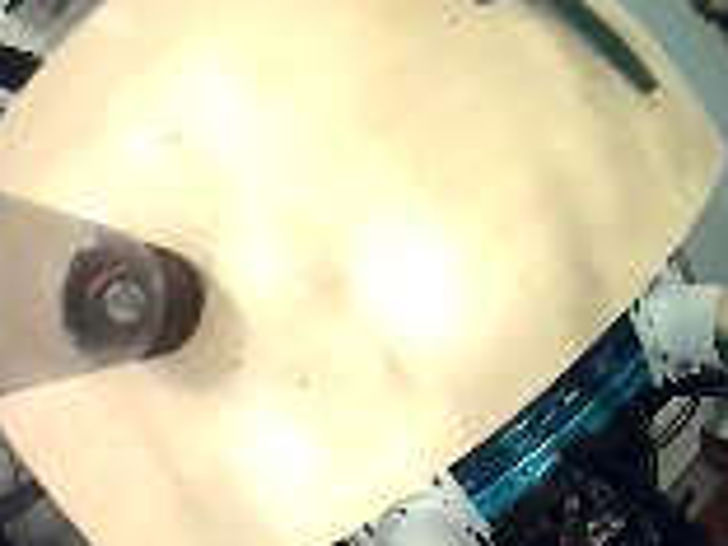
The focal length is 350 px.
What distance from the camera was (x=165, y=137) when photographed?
14.20 inches

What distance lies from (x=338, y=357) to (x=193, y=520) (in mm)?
265

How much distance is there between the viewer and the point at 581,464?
40.8 cm

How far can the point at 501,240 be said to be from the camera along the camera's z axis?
0.380m

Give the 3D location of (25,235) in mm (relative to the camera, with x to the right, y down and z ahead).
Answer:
(-154, -33, 121)

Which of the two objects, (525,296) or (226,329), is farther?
(525,296)

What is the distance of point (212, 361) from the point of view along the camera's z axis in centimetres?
33.2

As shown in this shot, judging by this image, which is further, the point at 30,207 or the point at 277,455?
the point at 277,455

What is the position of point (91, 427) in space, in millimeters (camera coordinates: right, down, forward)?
(-324, 166, 304)

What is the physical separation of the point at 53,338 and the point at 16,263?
4.8 centimetres

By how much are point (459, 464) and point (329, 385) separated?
205mm

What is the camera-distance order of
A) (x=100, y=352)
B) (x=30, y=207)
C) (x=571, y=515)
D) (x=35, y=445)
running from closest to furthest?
(x=30, y=207)
(x=100, y=352)
(x=35, y=445)
(x=571, y=515)

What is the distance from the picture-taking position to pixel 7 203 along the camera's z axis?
0.397 feet

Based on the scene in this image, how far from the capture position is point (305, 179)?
36.7 cm

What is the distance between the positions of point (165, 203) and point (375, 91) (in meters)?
0.256

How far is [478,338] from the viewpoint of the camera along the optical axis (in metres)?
0.364

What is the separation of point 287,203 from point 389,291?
13.6 centimetres

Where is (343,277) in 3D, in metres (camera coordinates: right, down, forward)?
(-0.020, 0.004, 0.357)

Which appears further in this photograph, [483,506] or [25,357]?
[483,506]

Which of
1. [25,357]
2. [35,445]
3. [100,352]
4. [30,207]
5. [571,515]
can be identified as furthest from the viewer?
[571,515]

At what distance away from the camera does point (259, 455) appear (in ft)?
1.061

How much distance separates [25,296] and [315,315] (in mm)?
261

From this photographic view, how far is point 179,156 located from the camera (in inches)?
14.13
